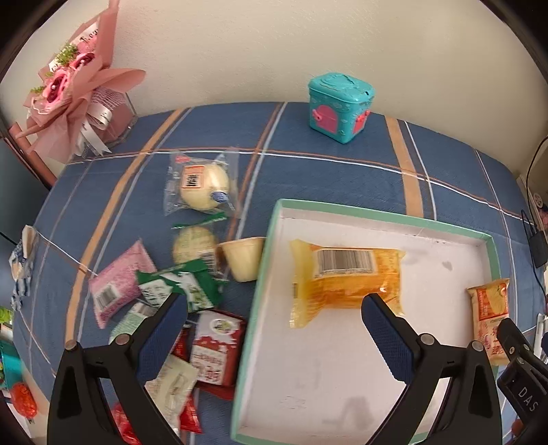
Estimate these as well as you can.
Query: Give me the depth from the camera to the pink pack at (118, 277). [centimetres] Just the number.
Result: 17.5
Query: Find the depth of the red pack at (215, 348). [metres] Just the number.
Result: 0.152
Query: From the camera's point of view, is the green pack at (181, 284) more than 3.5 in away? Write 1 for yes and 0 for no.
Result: 1
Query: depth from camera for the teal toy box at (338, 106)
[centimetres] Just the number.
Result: 22.2
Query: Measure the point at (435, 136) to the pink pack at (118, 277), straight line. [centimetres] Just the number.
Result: 54.3
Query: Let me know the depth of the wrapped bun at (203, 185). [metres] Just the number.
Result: 0.204
